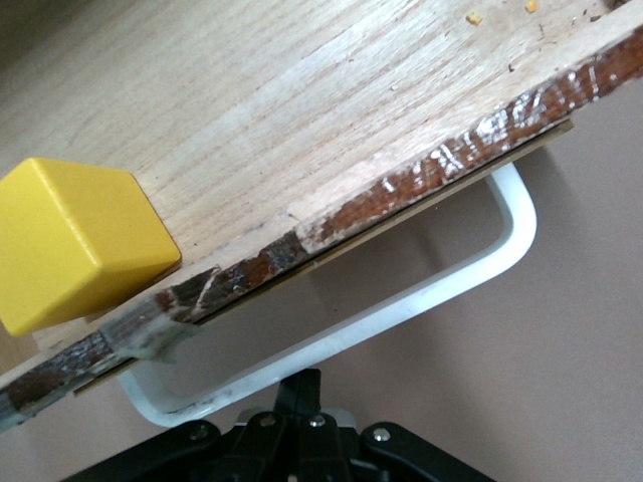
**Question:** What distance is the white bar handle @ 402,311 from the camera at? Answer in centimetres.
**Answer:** 12.8

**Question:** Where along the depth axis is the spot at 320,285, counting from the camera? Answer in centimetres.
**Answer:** 28.5

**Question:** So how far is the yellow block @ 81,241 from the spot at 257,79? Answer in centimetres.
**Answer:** 9.4

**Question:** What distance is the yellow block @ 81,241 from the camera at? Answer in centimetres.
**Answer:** 13.6

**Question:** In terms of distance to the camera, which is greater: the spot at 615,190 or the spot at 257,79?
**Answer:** spot at 615,190

